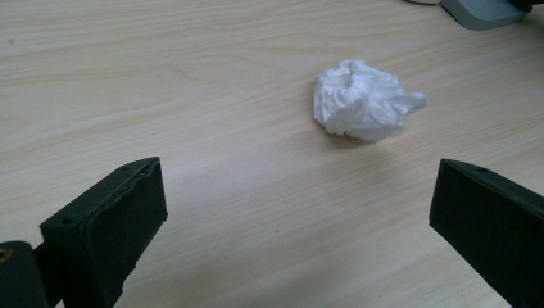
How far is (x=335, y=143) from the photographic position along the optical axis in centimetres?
15.5

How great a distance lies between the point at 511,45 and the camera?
0.219 meters

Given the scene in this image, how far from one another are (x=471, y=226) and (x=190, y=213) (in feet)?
0.345

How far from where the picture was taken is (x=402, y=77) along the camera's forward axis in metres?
0.187

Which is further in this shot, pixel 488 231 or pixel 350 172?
pixel 350 172

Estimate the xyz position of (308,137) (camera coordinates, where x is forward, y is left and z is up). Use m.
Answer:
(0.154, -0.020, 0.009)

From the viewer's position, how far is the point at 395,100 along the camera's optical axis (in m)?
0.143

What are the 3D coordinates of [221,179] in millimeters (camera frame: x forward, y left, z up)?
(137, 25, -12)

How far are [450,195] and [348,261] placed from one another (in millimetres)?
60

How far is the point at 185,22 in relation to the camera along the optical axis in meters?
0.193

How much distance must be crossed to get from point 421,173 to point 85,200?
0.494ft

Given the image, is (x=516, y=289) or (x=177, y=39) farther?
(x=177, y=39)

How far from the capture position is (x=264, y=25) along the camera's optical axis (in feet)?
0.656

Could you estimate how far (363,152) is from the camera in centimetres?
15.3

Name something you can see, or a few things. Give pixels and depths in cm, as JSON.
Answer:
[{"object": "crumpled white paper ball", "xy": [363, 100], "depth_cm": 13.8}]

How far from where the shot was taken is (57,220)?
0.055 m

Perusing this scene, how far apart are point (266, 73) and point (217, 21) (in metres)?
0.060
